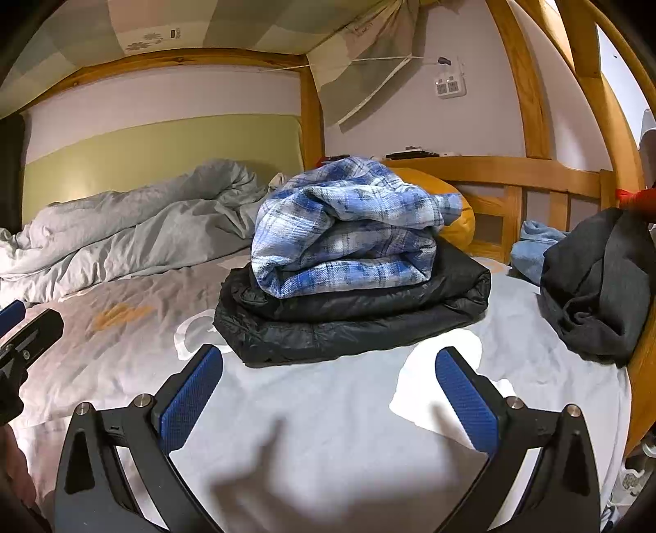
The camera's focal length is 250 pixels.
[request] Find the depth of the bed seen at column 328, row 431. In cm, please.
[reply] 14.7 cm from the camera.
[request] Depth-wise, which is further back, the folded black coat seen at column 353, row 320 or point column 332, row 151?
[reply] Point column 332, row 151 is the more distant one.
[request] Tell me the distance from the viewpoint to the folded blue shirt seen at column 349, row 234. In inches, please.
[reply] I'd estimate 9.3 in.
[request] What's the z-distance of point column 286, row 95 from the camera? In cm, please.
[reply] Its depth is about 106.6 cm.
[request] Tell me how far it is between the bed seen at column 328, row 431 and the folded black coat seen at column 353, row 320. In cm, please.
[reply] Approximately 11.8 cm.
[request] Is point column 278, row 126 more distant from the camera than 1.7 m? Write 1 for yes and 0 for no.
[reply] 0
